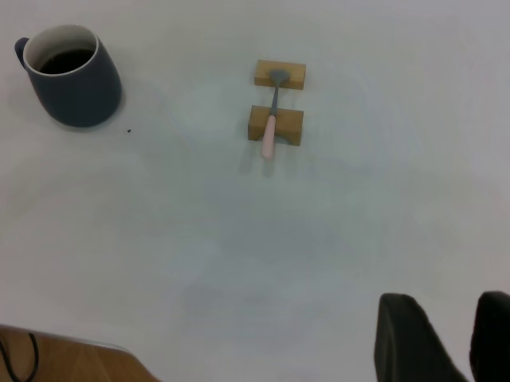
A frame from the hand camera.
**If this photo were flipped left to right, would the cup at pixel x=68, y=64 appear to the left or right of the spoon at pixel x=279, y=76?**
right

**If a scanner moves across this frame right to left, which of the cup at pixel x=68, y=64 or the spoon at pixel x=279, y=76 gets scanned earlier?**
the spoon

